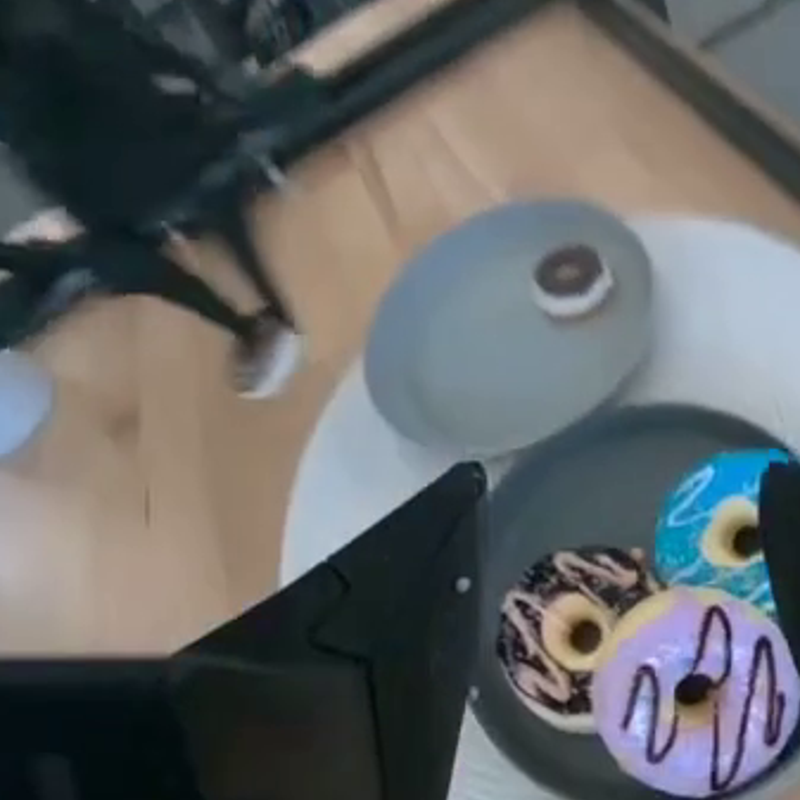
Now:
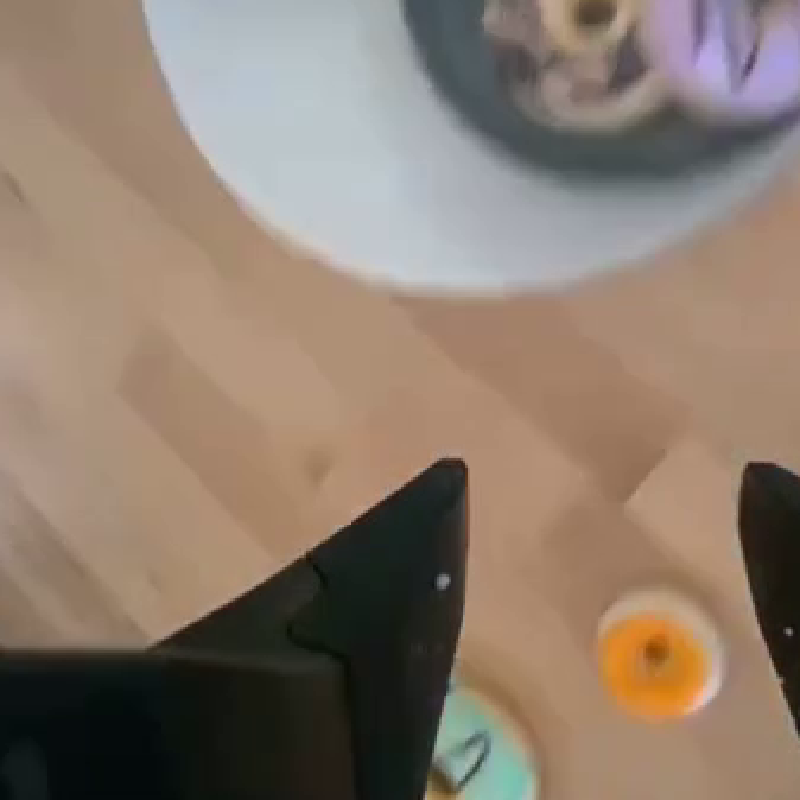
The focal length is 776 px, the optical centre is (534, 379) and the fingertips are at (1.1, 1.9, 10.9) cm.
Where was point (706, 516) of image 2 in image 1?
out of view
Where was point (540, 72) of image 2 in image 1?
[523, 660]
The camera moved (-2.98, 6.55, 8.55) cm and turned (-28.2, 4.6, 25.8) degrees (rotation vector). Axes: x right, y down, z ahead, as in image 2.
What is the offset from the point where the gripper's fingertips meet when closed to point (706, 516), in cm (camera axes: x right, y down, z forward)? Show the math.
Same point in image 1: out of view, so can't triangulate
Depth ≈ 28.1 cm
Right of the camera = (x - centre x) · depth / focal length = (706 - 534) · 28.1 / 776 = 6.2 cm
Down from the camera = (y - centre y) · depth / focal length = (516 - 379) · 28.1 / 776 = 5.0 cm
Offset = (right, down, depth) - fingertips = (6.2, 5.0, 28.1) - (1.1, 1.9, 10.9) = (5.1, 3.1, 17.2) cm
Between the fingers? no
